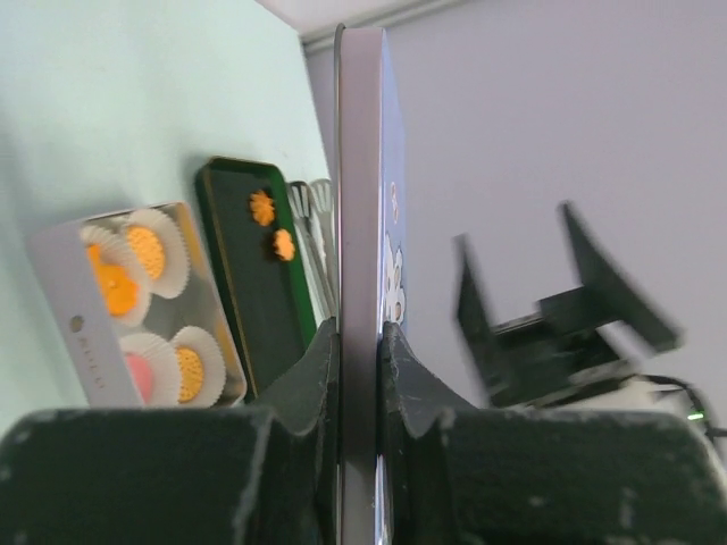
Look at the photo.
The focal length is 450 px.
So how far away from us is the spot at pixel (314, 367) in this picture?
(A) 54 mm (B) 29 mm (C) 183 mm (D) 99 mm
D
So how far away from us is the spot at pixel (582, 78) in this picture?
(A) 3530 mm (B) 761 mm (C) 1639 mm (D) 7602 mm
B
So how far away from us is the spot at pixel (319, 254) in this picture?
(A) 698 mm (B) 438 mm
A
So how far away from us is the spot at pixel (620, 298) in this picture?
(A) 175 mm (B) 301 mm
B
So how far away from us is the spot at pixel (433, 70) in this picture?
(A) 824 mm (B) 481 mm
A
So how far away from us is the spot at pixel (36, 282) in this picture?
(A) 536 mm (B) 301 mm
B
